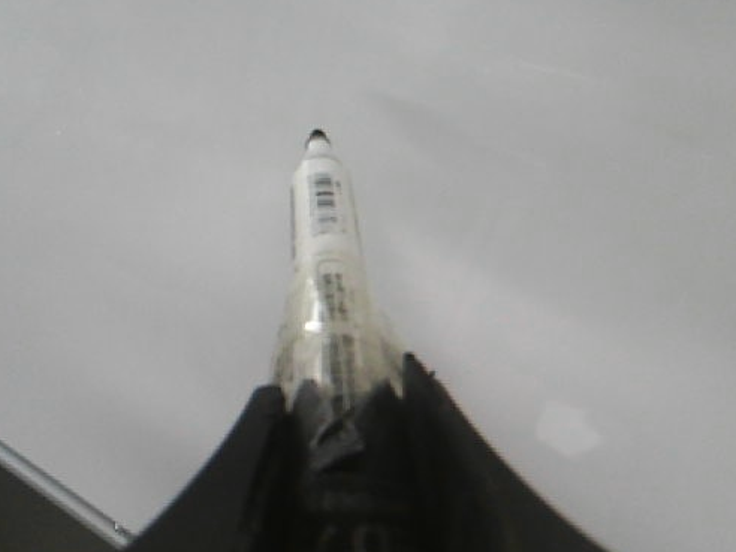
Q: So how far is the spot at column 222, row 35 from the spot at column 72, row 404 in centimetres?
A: approximately 22.1cm
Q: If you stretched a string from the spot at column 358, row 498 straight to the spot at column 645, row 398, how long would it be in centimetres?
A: approximately 17.4cm
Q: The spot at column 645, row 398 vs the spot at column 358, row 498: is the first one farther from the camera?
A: yes
